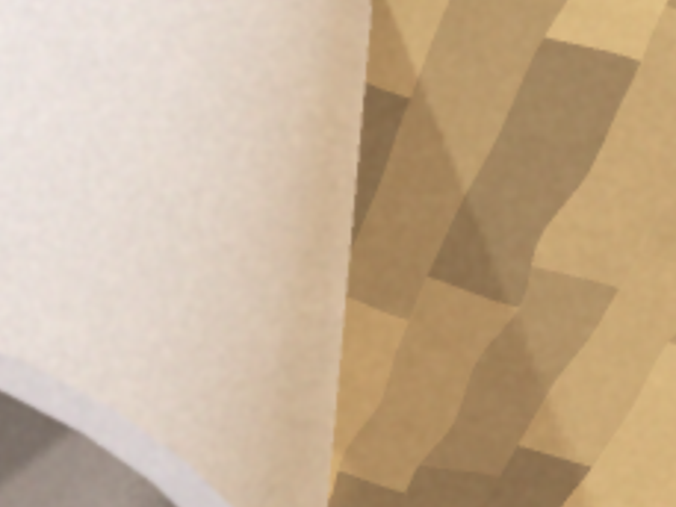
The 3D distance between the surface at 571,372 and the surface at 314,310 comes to 12.2 centimetres.
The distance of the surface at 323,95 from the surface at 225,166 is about 3.0 centimetres.
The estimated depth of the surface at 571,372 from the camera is 22.2 centimetres.
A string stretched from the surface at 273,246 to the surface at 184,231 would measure 1.2 centimetres.
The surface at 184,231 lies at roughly 9.4 centimetres from the camera.
